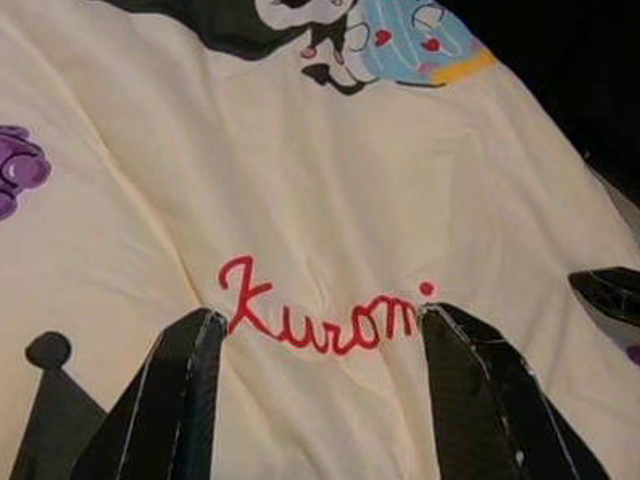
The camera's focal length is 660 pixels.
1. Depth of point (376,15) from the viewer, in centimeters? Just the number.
50.8
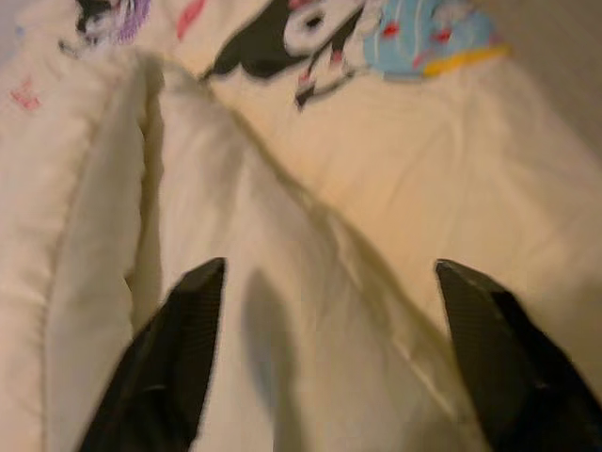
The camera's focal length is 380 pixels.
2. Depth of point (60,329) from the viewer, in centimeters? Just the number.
14.1
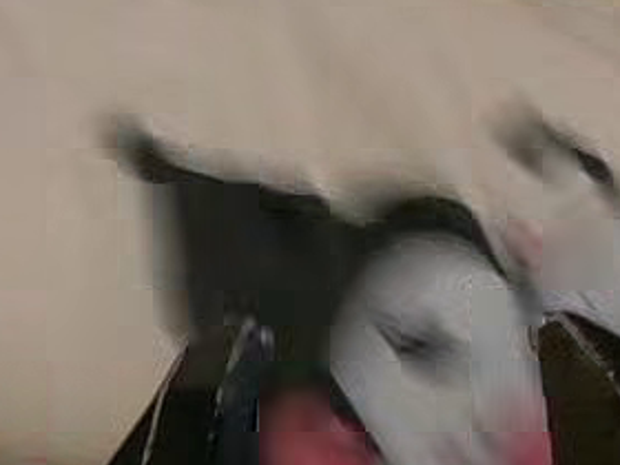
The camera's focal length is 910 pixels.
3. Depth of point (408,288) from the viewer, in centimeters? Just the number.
34.3
